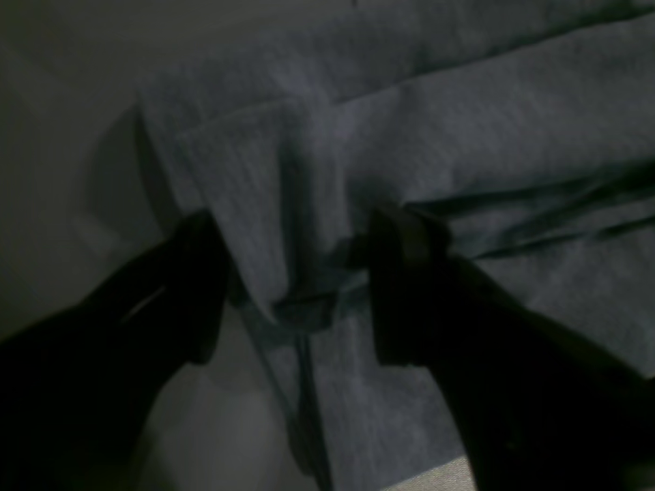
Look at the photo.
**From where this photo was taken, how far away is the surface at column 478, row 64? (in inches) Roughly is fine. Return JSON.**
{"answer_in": 6}

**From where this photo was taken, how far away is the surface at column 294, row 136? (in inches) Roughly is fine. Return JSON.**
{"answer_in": 5}

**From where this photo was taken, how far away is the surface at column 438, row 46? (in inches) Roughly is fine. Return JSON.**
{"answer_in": 5}

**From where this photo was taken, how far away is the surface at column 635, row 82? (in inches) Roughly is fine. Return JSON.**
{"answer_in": 6}

